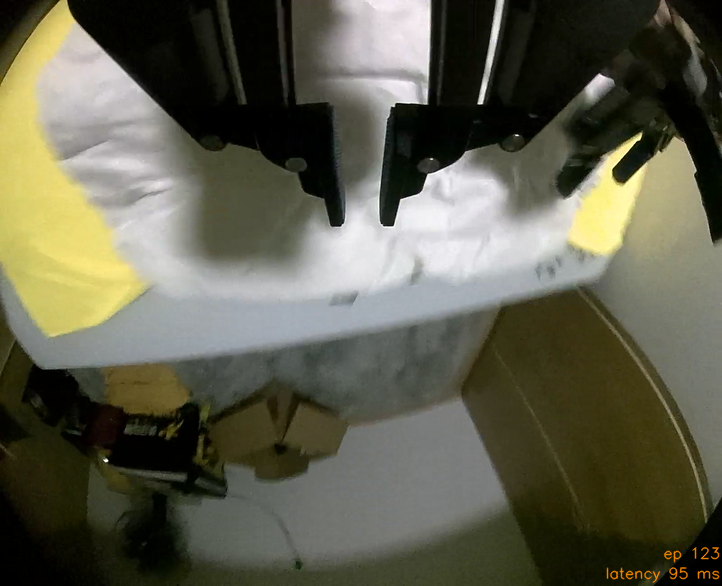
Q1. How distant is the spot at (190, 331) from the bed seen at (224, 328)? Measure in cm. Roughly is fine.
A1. 7 cm

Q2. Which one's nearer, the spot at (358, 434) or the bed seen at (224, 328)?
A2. the bed seen at (224, 328)

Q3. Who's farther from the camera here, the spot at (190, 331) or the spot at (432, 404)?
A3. the spot at (432, 404)

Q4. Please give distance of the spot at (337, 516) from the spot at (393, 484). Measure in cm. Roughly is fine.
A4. 36 cm

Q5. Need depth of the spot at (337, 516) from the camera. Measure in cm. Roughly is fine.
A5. 108 cm

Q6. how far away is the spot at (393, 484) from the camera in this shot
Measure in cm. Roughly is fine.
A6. 124 cm

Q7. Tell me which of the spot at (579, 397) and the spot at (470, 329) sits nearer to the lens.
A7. the spot at (579, 397)

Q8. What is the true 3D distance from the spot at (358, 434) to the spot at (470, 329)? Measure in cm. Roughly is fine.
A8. 89 cm

